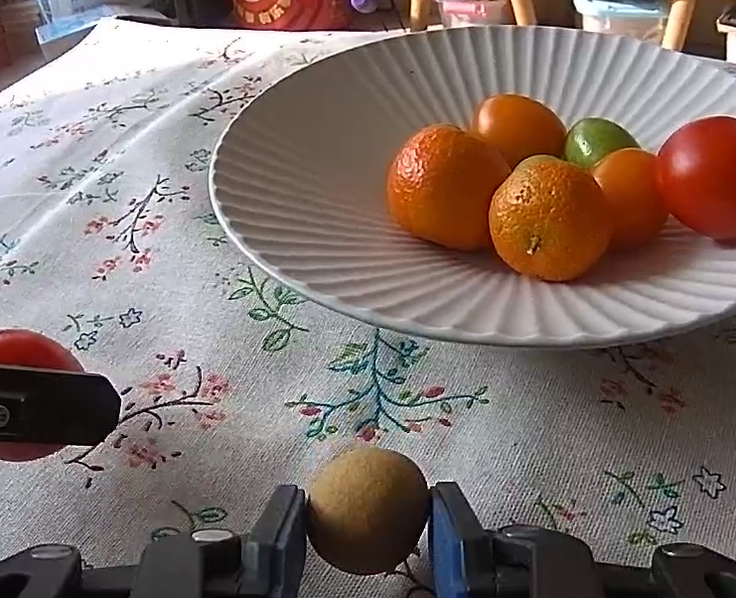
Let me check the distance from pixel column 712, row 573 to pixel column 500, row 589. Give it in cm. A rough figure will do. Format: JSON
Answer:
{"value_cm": 3}
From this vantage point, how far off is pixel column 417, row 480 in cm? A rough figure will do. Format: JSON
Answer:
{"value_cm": 13}
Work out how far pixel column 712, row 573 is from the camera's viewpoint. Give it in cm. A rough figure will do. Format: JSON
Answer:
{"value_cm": 8}
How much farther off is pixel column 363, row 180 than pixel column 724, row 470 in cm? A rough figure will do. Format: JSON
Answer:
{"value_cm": 10}
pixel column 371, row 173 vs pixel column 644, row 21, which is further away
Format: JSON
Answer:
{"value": "pixel column 644, row 21"}
